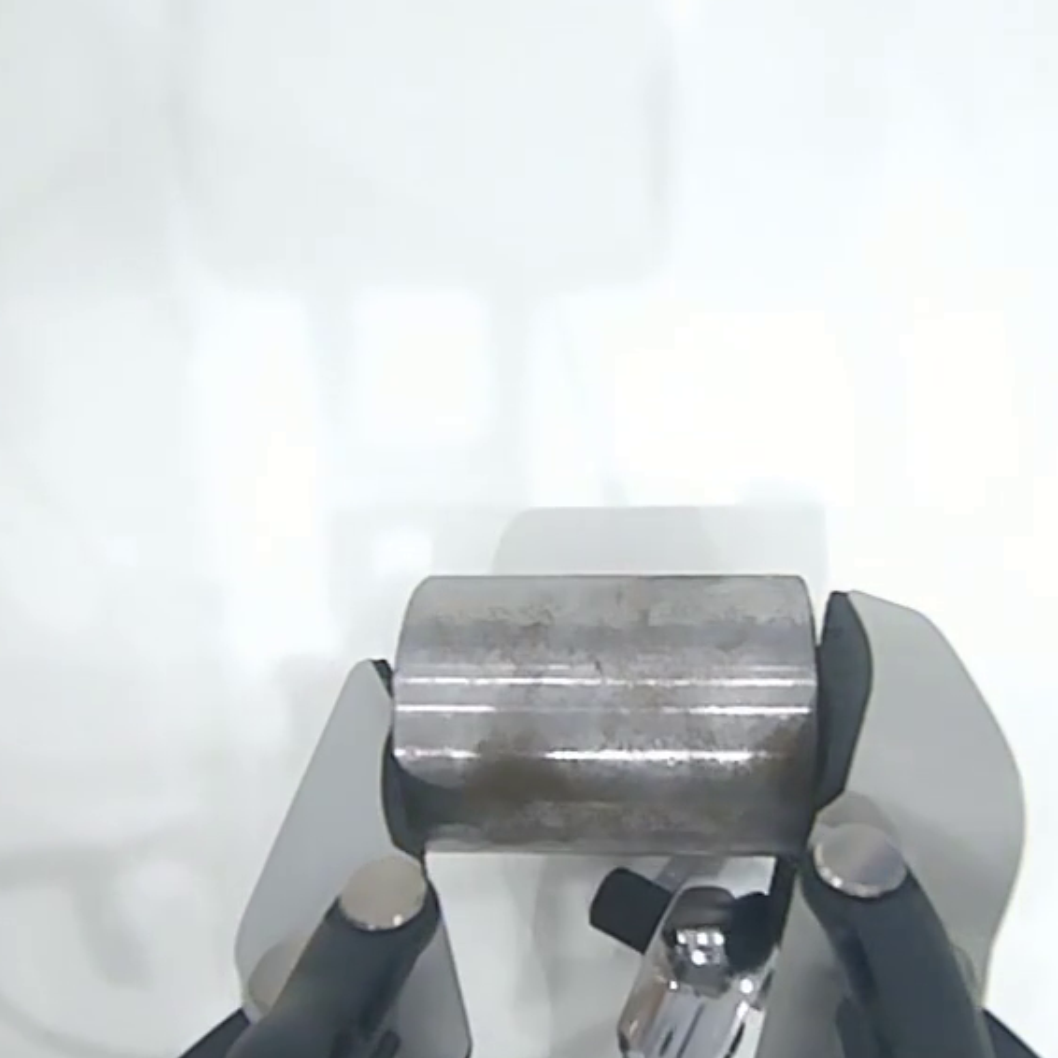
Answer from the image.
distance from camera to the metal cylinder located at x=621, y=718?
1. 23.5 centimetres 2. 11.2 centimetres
2
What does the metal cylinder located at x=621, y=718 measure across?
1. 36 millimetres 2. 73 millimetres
1
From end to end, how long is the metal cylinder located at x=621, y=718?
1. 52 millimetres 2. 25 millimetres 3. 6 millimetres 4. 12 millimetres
1
